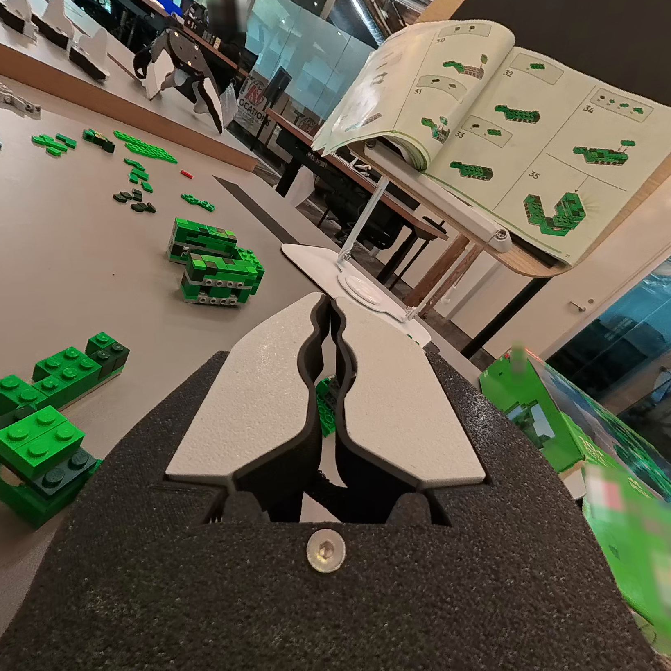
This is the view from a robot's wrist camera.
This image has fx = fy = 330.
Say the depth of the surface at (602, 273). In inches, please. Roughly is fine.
120in
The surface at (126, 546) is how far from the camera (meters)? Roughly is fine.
0.05m
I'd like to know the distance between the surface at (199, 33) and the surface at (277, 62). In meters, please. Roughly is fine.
2.54m
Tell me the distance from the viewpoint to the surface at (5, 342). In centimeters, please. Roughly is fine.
15cm
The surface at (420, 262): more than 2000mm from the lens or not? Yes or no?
yes
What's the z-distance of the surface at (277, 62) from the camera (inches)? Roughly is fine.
176in
